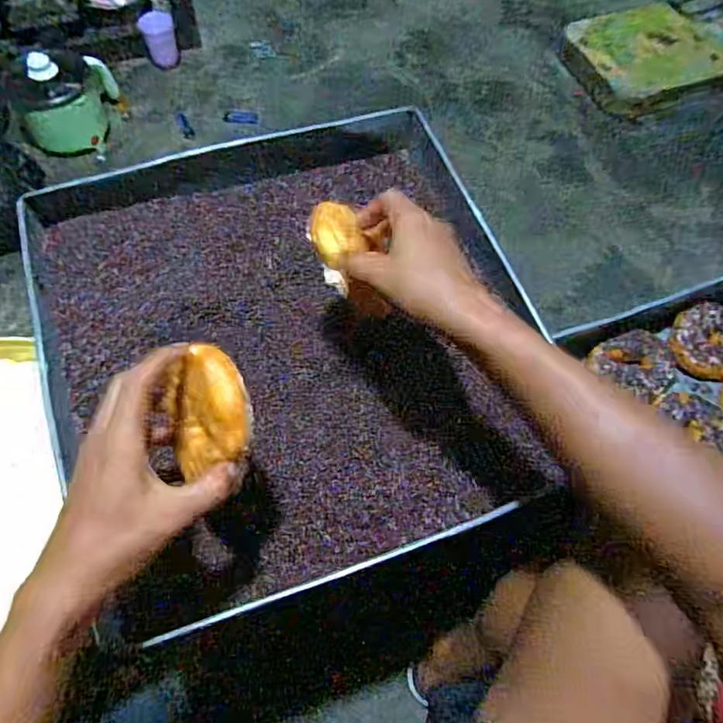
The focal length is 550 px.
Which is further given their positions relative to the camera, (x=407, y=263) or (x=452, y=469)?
(x=452, y=469)

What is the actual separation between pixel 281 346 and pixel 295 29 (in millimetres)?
1315

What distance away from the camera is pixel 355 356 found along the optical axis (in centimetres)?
55.0

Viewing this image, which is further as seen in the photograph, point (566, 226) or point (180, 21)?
point (180, 21)

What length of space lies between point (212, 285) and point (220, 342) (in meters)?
0.073

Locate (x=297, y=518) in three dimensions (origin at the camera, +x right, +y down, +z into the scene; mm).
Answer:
(-57, 140, 486)

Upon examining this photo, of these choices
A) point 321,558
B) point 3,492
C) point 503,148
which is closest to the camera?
point 321,558

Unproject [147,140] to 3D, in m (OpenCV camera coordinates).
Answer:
(-0.489, -0.502, 1.297)

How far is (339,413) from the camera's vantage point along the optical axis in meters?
0.529

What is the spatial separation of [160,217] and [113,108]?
2.658 feet

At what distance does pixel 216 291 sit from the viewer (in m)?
0.596

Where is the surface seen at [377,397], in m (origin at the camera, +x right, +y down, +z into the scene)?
(0.015, 0.035, 0.530)

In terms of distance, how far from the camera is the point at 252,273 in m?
0.608

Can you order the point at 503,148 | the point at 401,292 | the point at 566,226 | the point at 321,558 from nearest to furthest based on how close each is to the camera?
the point at 401,292 < the point at 321,558 < the point at 566,226 < the point at 503,148

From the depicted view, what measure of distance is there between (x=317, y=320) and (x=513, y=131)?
3.360 ft

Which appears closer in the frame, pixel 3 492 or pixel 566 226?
pixel 3 492

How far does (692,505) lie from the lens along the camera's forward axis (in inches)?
12.30

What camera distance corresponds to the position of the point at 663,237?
1.099 meters

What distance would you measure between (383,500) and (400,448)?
0.051m

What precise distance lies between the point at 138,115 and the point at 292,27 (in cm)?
52.6

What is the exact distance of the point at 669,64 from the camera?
160.9 cm

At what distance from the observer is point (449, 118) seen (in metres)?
1.454

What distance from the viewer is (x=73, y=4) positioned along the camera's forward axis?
53.53 inches
